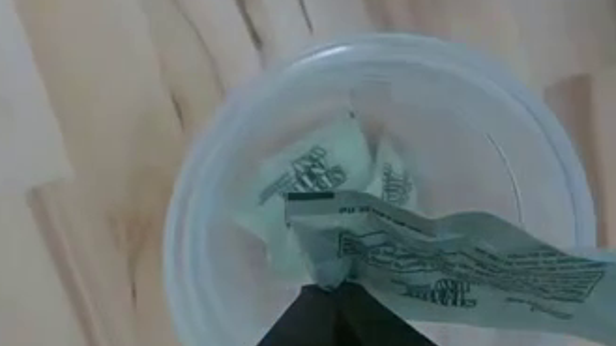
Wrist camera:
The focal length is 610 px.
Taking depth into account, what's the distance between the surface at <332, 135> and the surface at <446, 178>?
1.8 inches
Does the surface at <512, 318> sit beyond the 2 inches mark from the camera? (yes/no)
Yes
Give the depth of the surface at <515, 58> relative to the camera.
9.0 inches
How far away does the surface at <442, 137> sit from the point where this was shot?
8.6 inches
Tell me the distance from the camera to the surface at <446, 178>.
8.7 inches
